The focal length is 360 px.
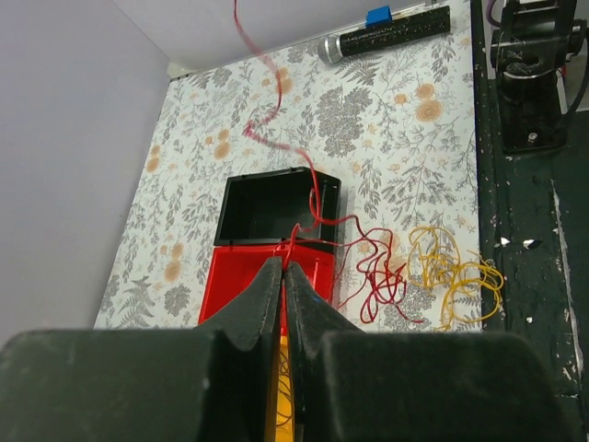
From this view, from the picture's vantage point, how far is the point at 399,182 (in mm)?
543

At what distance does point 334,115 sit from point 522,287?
401mm

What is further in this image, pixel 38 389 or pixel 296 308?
pixel 296 308

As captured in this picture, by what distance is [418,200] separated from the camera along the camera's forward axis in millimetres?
520

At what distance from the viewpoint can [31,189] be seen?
2.098ft

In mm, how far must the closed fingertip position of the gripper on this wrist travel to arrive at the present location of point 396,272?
381

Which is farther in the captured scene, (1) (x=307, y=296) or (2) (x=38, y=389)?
(1) (x=307, y=296)

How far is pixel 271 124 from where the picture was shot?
712 mm

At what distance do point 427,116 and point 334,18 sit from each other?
1.113 ft

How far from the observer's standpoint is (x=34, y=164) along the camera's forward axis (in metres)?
0.65

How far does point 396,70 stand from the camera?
0.62 metres

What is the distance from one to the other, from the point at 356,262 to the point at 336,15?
528 mm

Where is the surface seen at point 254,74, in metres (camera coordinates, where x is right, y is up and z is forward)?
(-0.073, 0.332, 0.796)

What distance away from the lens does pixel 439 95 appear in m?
0.57

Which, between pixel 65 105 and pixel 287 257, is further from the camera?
pixel 65 105

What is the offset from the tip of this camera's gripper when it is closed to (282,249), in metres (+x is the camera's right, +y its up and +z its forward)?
(-0.004, -0.016, 0.351)

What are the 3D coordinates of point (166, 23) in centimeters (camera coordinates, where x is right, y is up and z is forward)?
(-28.7, 47.5, 84.6)

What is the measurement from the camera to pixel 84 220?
72.9 cm

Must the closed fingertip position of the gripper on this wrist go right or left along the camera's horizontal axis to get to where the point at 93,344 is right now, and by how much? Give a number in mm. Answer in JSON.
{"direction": "left", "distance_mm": 17}

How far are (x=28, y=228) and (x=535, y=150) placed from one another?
809mm

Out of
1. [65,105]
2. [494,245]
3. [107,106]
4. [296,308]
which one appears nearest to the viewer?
[296,308]

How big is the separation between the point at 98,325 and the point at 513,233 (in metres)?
0.75

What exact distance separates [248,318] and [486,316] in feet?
1.41

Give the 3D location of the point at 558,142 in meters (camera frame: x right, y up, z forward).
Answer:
(0.347, 0.105, 0.457)

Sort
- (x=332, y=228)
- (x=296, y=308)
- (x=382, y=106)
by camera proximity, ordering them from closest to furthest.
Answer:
1. (x=296, y=308)
2. (x=332, y=228)
3. (x=382, y=106)

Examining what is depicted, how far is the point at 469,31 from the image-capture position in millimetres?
583

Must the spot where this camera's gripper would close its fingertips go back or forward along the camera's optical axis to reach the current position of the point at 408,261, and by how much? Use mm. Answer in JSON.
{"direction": "forward", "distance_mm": 343}
